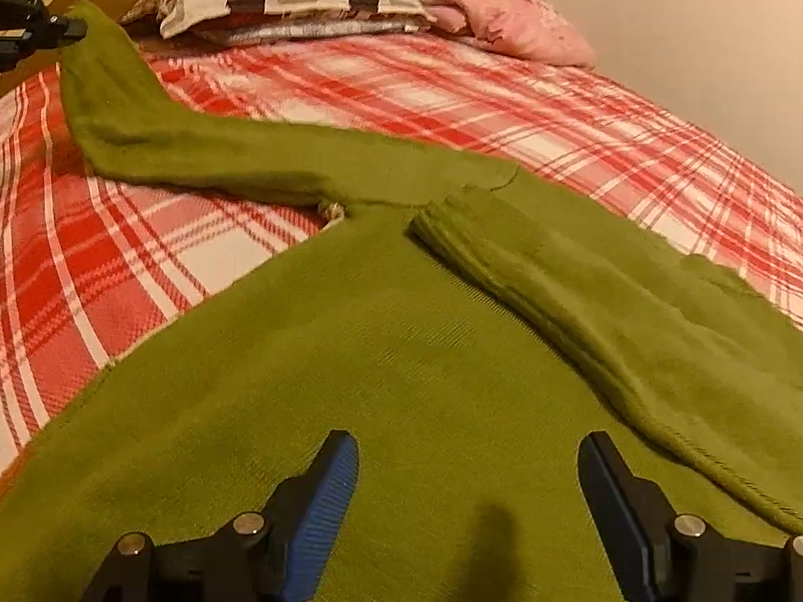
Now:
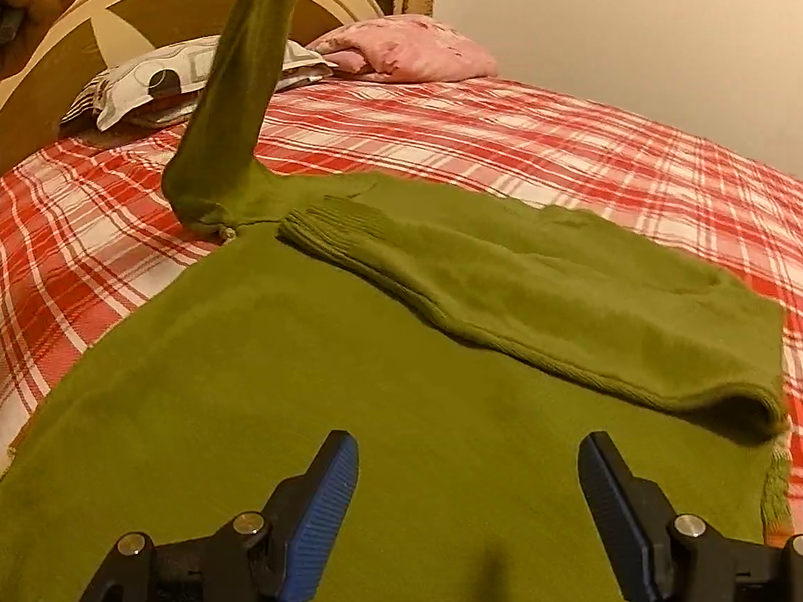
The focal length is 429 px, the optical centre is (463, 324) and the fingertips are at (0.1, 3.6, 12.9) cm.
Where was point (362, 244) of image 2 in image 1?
[525, 271]
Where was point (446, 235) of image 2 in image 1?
[618, 282]
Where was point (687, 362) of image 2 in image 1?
out of view
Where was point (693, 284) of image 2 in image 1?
out of view
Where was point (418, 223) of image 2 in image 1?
[586, 256]
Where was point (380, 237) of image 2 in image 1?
[544, 265]
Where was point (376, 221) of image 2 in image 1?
[534, 238]
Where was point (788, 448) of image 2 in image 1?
out of view
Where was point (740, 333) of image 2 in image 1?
out of view
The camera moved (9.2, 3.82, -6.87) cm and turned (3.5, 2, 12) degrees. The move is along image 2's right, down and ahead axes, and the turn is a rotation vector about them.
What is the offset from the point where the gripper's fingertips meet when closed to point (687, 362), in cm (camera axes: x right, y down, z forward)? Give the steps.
Match in image 1: out of view, so can't triangulate
Depth ≈ 22.4 cm
Right of the camera ≈ 13.0 cm
Down from the camera ≈ 2.2 cm
Offset = (right, down, depth) - fingertips = (13.0, 2.2, 22.4) - (0.1, 3.6, 12.9) = (12.9, -1.4, 9.5) cm
Is that point where the fingertips would close? no
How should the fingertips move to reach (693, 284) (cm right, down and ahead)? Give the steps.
Match in image 1: out of view, so can't triangulate
Depth ≈ 30.3 cm
Right of the camera ≈ 18.2 cm
Down from the camera ≈ -3.2 cm
Offset = (right, down, depth) - fingertips = (18.2, -3.2, 30.3) - (0.1, 3.6, 12.9) = (18.1, -6.8, 17.4) cm
Is that point where the fingertips would close? no
